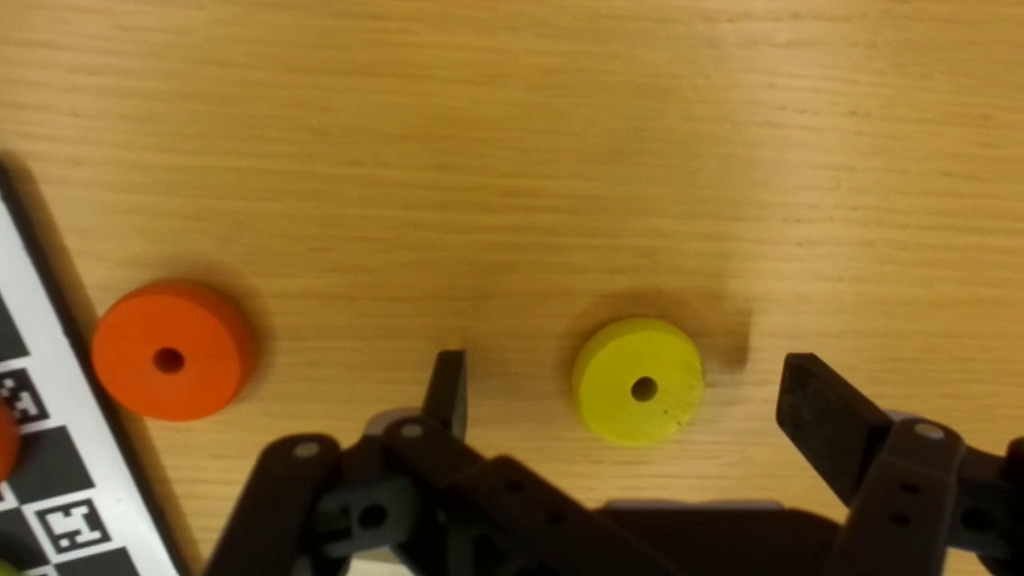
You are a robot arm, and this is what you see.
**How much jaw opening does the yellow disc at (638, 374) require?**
3.5 centimetres

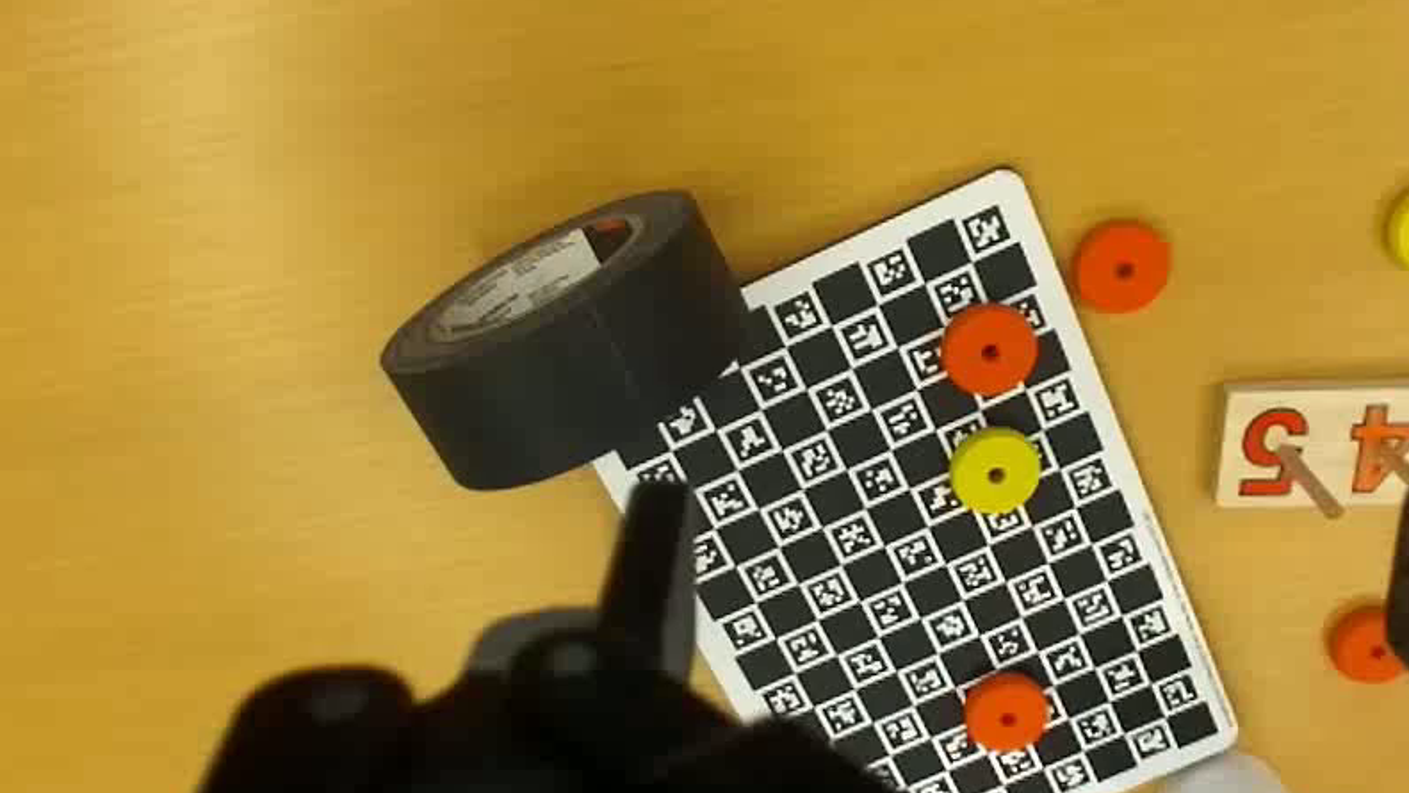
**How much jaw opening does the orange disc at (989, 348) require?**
3.8 centimetres

